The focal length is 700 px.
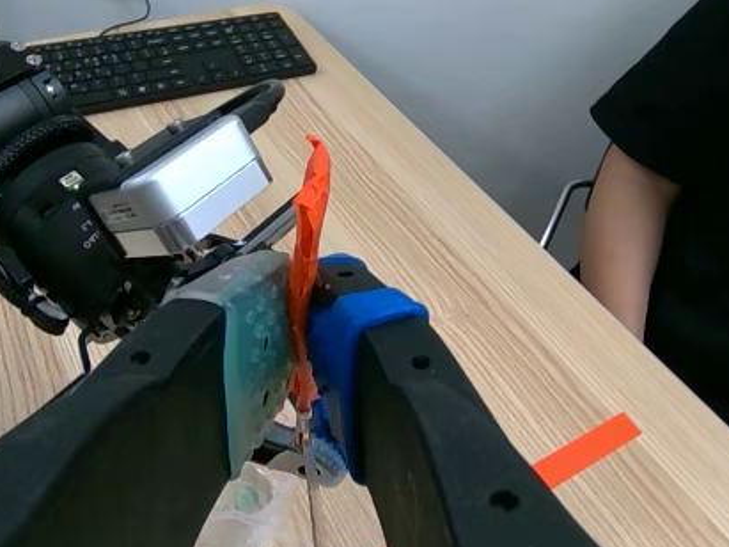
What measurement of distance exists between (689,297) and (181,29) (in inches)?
24.23

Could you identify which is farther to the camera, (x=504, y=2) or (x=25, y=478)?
(x=504, y=2)

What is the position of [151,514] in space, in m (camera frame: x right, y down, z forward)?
(-0.026, 0.029, 0.085)

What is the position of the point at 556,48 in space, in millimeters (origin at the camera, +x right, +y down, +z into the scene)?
(239, -280, 861)

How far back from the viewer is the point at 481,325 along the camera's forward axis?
21.82 inches

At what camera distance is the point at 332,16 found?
0.88m

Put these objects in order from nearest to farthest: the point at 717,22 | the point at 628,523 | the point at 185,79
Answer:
1. the point at 628,523
2. the point at 717,22
3. the point at 185,79

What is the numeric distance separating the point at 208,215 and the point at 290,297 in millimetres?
88

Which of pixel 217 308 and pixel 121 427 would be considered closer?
pixel 121 427

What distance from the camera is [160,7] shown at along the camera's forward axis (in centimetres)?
90.8

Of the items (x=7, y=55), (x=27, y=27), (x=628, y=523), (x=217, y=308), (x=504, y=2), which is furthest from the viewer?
(x=27, y=27)

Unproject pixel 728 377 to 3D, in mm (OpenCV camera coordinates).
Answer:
(347, 99, 656)

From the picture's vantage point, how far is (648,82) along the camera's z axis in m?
0.68

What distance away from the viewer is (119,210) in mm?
204

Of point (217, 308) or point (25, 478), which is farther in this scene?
point (217, 308)

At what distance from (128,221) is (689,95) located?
0.60 metres

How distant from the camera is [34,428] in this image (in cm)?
7.3

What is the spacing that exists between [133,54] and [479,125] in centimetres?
45.9

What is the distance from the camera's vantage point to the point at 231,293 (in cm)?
10.6

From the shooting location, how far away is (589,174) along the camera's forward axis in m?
0.98

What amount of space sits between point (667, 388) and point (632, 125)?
28.8 centimetres

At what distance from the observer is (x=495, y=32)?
860 mm

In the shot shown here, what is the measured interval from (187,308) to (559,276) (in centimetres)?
54.1
